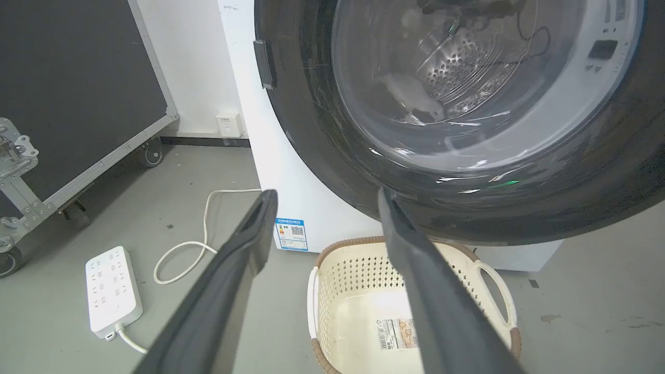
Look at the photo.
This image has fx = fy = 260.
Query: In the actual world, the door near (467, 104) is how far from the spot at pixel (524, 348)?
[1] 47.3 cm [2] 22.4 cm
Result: [1] 47.3 cm
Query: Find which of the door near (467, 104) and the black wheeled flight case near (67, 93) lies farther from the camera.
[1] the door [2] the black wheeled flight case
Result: [2] the black wheeled flight case
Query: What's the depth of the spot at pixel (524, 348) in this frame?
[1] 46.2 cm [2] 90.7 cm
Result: [1] 46.2 cm
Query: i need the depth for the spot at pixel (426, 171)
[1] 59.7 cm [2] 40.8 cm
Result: [2] 40.8 cm
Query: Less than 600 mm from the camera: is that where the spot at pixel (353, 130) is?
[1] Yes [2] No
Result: [1] Yes
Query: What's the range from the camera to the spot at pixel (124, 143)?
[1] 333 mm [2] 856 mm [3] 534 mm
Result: [2] 856 mm
